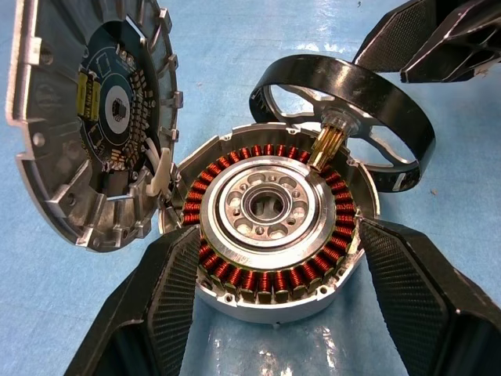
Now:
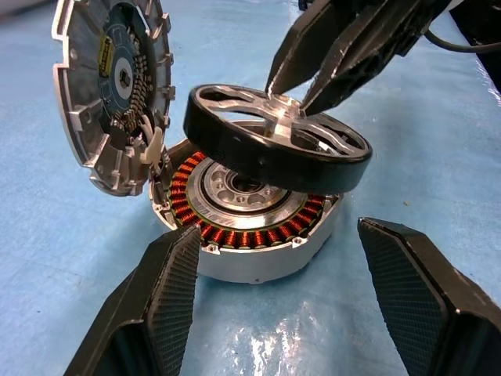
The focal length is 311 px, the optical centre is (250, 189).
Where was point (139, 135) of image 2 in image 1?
[143, 165]
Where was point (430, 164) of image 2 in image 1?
[479, 161]
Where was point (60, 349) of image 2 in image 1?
out of view
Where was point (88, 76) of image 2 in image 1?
[65, 142]
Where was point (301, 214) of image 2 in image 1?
[328, 248]
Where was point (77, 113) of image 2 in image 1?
[56, 202]
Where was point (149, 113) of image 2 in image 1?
[153, 134]
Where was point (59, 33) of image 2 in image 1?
[16, 115]
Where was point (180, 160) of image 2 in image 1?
[193, 175]
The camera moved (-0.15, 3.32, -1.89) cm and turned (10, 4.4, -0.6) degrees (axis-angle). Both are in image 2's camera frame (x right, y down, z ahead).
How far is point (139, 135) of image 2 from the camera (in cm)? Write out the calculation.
In image 1: (143, 165)
Lens distortion: small
Corrected for the turn = (143, 165) rotated by (-10, -4.4, 0.6) degrees = (115, 218)
Shift in y = 218 - 135 = 83 px
Pixels from centre = 218 - 189 = 29 px
Depth = (focal length * move down - pixels from centre * move ahead) / shift = (311 * 3.32 - 29 * (-1.89)) / 83 = (1032.52 - (-54.81)) / 83 = 1087.33 / 83 = 13.1 cm
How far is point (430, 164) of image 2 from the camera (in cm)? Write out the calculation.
In image 1: (479, 161)
Lens distortion: small
Corrected for the turn = (479, 161) rotated by (-10, -4.4, 0.6) degrees = (444, 218)
Shift in y = 218 - 164 = 54 px
Pixels from centre = 218 - 189 = 29 px
Depth = (focal length * move down - pixels from centre * move ahead) / shift = (311 * 3.32 - 29 * (-1.89)) / 54 = (1032.52 - (-54.81)) / 54 = 1087.33 / 54 = 20.1 cm
